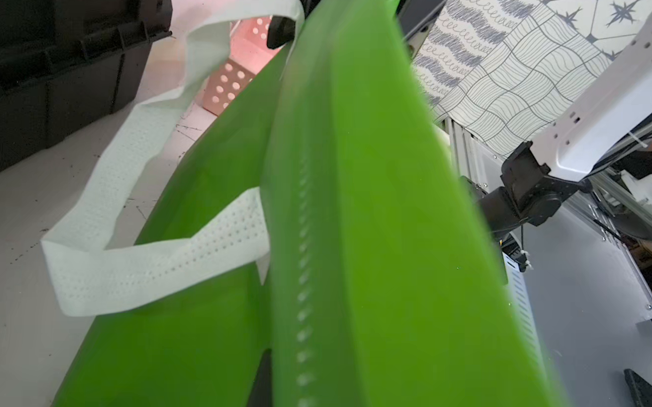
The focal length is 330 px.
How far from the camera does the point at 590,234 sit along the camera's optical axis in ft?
2.932

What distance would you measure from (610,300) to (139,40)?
0.904 meters

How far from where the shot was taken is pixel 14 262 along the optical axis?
209 millimetres

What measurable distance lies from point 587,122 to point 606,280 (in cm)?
50.1

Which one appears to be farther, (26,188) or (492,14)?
(492,14)

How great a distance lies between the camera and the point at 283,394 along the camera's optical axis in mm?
64

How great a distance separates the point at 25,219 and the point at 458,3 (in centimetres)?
75.8

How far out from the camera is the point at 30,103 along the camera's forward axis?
195mm

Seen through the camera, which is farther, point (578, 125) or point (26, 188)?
point (578, 125)

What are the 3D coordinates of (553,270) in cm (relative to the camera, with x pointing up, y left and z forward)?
(-11.0, -40.8, 67.5)

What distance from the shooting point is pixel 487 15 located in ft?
2.212

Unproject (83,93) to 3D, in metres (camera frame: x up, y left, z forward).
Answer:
(0.082, 0.194, 0.239)

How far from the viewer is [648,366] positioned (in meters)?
0.668

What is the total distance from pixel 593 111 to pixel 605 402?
0.378 m

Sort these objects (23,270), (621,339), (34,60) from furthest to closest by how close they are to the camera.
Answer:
(621,339) > (23,270) > (34,60)

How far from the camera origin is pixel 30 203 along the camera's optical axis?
0.230m

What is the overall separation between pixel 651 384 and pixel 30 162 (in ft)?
3.005

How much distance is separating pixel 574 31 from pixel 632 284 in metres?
0.554

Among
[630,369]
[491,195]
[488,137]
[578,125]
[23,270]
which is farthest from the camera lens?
[488,137]

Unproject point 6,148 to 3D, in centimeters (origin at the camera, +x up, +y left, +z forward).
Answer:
(3.7, 22.9, 20.9)

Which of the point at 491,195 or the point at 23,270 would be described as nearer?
the point at 23,270

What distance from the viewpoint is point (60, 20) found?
174 mm

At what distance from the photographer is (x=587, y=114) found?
43.1 cm
